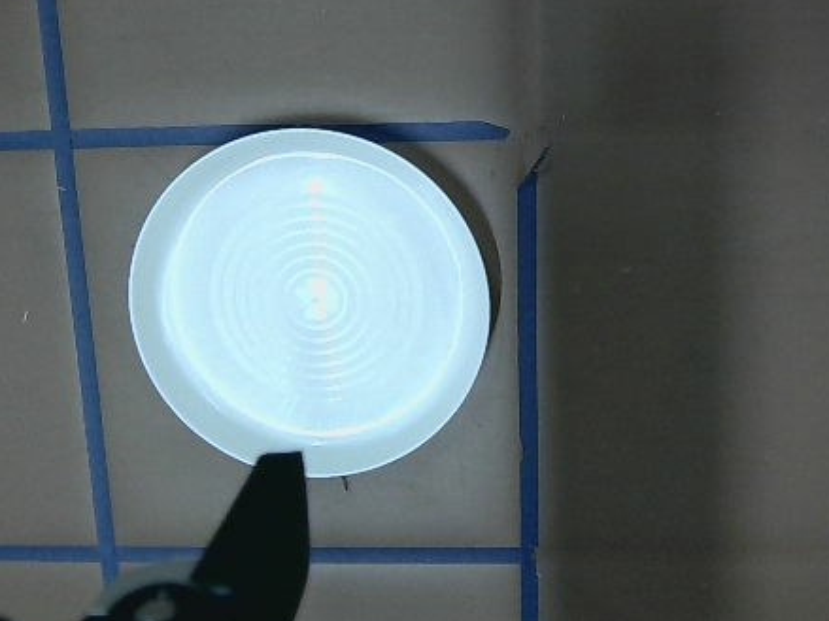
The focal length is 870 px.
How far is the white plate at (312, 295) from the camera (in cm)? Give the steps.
Actual size ≈ 18.1 cm
Edge pixels: (133, 264), (486, 337)
Apparent size = √((486 - 133)² + (337 - 264)²) = 360 px
Depth = focal length · actual size / apparent size = 870 · 18.1 / 360 = 43.7 cm
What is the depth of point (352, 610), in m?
0.488
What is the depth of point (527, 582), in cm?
48.0
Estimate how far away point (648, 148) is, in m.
0.432
